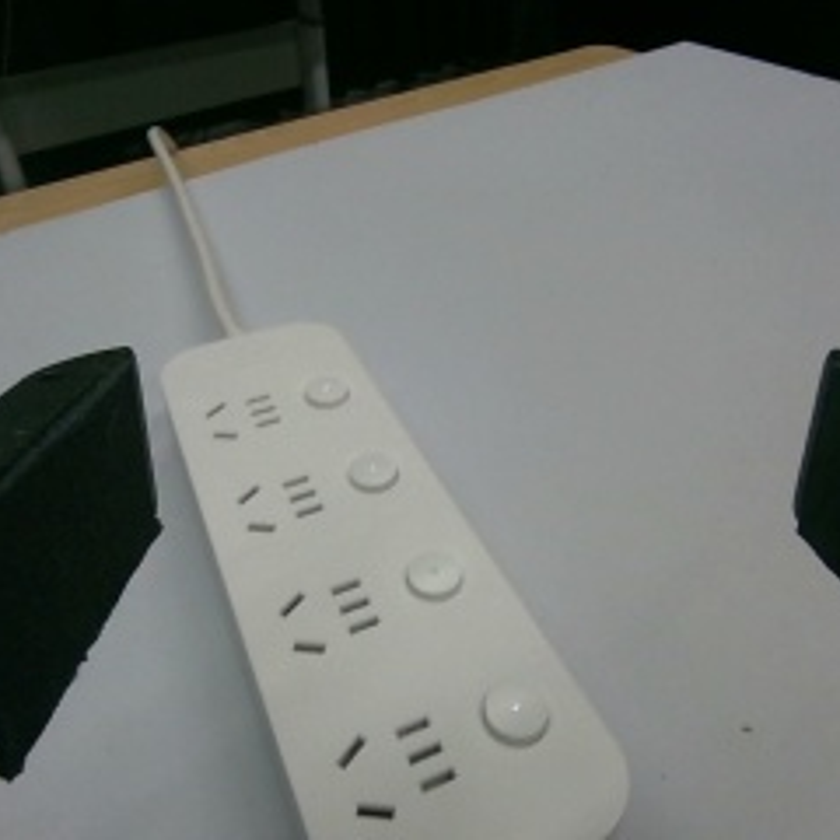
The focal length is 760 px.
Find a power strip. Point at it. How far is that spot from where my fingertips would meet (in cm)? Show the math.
Where the fingertips would meet: pixel (457, 387), depth ≈ 10.8 cm
Power strip: pixel (446, 743), depth ≈ 16.5 cm
Ahead = object depth − fingertip depth = 16.5 − 10.8 = 5.7 cm
Right of the fingertips ≈ 0.0 cm
Down from the fingertips ≈ 7.5 cm
Distance = √(ahead² + right² + down²) = √(5.7² + 0.0² + 7.5²) = 9.4 cm
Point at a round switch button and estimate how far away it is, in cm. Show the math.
Pixel: (512, 708)
Edge pixels: (484, 715), (547, 715)
Size in pixels = 547 − 484 = 63 px
Real size ≈ 1.4 cm
Distance = focal length × real size / size in pixels = 760 × 1.4 / 63 = 16.9 cm
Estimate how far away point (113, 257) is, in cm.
40.0
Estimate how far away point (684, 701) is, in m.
0.20
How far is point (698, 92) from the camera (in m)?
0.61
